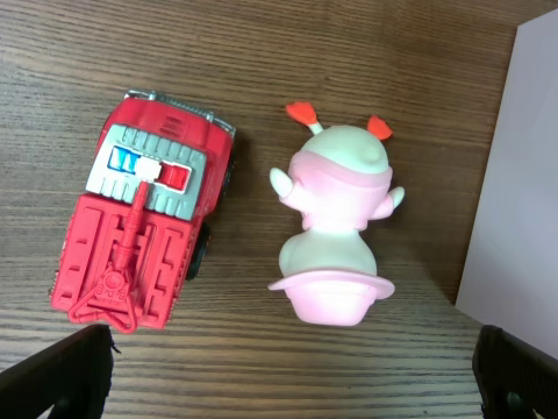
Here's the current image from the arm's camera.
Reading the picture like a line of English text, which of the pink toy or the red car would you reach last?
The pink toy
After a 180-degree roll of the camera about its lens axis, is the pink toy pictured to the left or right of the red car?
Left
